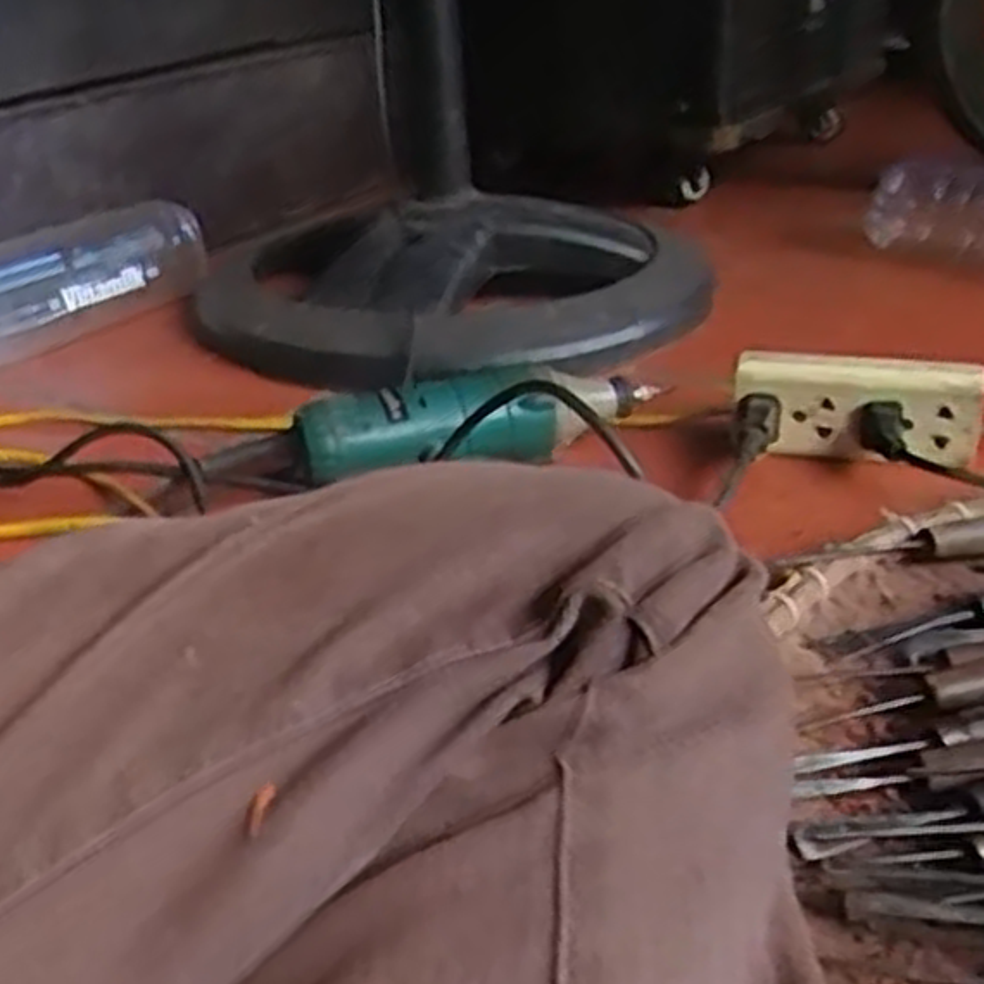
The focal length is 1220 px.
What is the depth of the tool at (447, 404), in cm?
68.4
